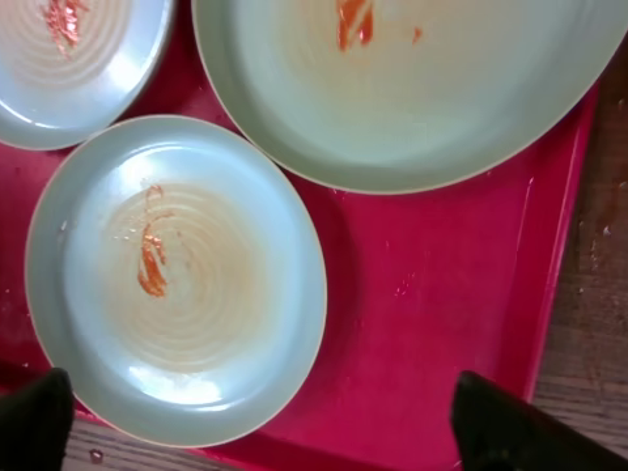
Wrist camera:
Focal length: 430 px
Q: Should the gripper move to the right or to the left in order to pull away from the top plate at column 389, row 93?
A) left
B) right
A: A)
Q: Is the tray at column 444, row 255 within 10 in of the gripper's fingertips, taking the shortest straight path?
A) Yes
B) No
A: A)
Q: Quick one: in the image, is the tray at column 444, row 255 down or up from the top plate at column 389, row 93?
A) up
B) down
A: B)
